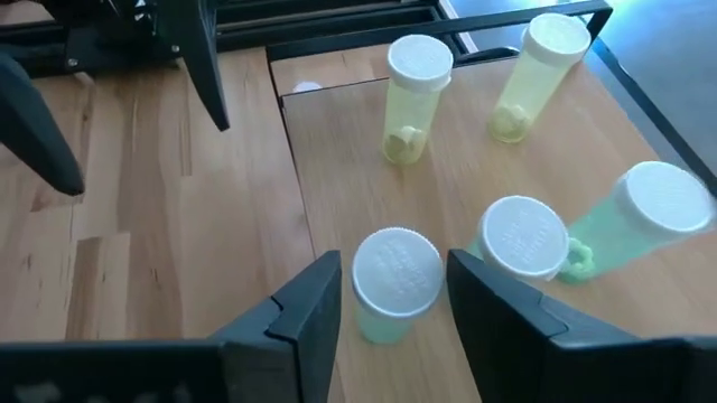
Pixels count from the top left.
[request] left or right: which way must the cap seen at (523, 242) shift to be centred horizontally in the frame?
[reply] Left.
[request] The small white-capped bottle seen at (419, 55) needs to end up where the cap seen at (523, 242) is; how far left/right, up/down and forward/back should it go by the camera's axes?
[reply] 0.025m to the right, 0.071m down and 0.040m back.
